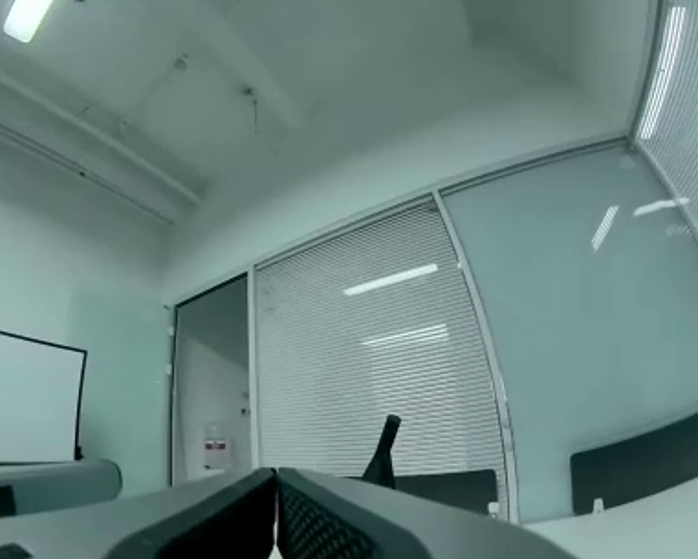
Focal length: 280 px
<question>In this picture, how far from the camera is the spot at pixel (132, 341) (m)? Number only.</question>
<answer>1.6</answer>
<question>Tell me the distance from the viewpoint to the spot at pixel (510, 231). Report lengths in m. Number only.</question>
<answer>1.3</answer>
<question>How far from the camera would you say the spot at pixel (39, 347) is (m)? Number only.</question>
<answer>1.0</answer>
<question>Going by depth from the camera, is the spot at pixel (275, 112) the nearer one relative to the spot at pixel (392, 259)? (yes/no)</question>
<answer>no</answer>
